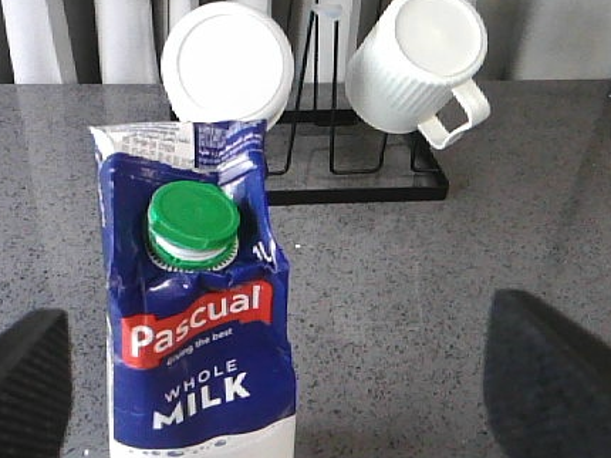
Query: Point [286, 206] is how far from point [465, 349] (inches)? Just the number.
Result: 7.0
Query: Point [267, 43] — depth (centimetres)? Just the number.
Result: 43.9
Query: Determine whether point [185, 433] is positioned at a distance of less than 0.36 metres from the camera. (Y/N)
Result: Y
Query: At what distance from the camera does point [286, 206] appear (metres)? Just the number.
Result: 0.549
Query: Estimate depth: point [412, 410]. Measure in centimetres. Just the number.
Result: 41.3
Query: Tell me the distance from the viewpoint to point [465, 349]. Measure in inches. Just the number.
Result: 17.8
